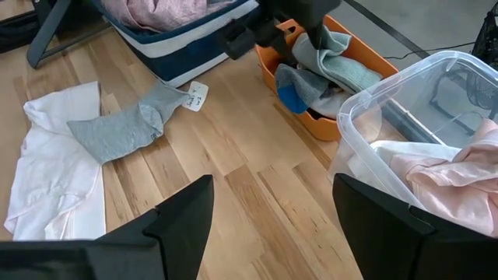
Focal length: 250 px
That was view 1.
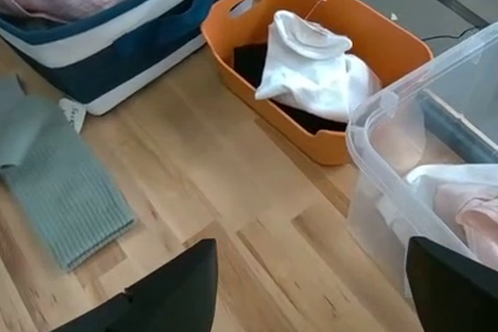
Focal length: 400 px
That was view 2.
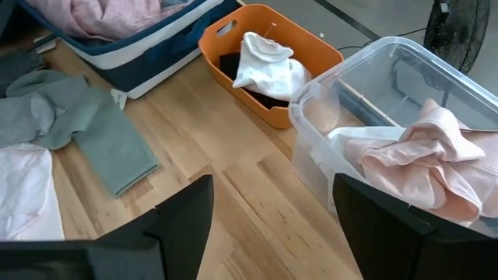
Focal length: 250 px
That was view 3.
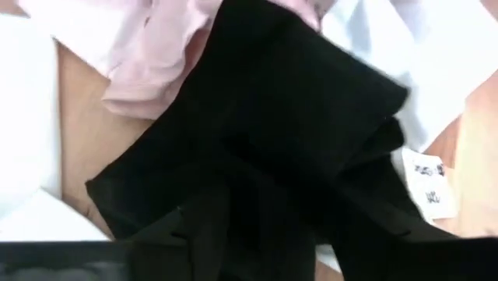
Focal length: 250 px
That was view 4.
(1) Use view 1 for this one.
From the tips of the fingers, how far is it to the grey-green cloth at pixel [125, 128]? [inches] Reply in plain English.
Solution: Around 14.1 in, I'd say.
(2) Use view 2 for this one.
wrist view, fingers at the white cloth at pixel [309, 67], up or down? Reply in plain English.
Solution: Needs to go up.
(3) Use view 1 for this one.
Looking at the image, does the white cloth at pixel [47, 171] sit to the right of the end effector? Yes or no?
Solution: no
